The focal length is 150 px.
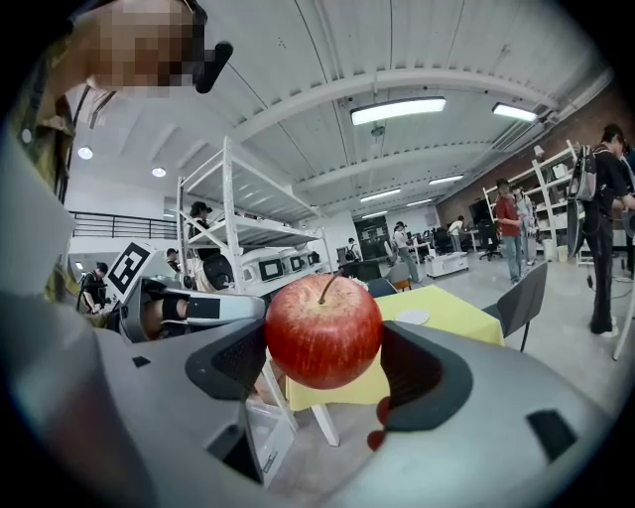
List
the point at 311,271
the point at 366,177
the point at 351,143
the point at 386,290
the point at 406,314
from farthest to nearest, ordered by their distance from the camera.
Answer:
the point at 366,177 → the point at 351,143 → the point at 311,271 → the point at 386,290 → the point at 406,314

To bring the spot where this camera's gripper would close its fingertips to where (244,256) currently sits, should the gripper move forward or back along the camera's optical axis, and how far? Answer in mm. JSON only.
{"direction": "forward", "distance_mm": 971}

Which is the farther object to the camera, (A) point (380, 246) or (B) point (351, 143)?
(A) point (380, 246)

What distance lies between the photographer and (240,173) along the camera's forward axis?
95.7 centimetres

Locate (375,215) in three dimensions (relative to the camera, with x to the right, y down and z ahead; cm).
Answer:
(202.0, -122.0, 533.6)

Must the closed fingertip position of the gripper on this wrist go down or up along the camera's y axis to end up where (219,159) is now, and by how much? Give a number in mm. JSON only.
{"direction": "up", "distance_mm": 666}

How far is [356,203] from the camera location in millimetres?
5223

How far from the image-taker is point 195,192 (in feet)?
3.288

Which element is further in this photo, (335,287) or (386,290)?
(386,290)

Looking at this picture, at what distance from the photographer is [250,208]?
65.82 inches

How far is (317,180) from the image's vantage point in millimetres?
3225

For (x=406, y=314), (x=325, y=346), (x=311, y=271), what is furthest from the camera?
(x=311, y=271)

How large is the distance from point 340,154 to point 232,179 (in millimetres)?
2278

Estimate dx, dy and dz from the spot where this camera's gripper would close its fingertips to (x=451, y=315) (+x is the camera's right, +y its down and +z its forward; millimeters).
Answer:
(569, 235, 385)

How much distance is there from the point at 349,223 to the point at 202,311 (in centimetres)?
550.7

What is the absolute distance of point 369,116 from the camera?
1334mm

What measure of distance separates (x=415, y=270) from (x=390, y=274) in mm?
1878

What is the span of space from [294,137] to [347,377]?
2.593 m

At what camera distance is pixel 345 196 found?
4896mm

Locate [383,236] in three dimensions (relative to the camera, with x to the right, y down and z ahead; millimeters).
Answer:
(2326, -443, 5358)

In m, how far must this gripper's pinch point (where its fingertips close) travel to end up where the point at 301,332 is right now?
0.041

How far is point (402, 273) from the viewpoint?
194.4cm

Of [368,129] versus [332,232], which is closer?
[368,129]

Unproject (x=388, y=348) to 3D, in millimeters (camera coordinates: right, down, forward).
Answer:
(38, 57, 72)

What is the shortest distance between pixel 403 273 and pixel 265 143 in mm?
2787

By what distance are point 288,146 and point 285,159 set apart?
0.339 meters

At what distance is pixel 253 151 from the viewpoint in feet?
6.057
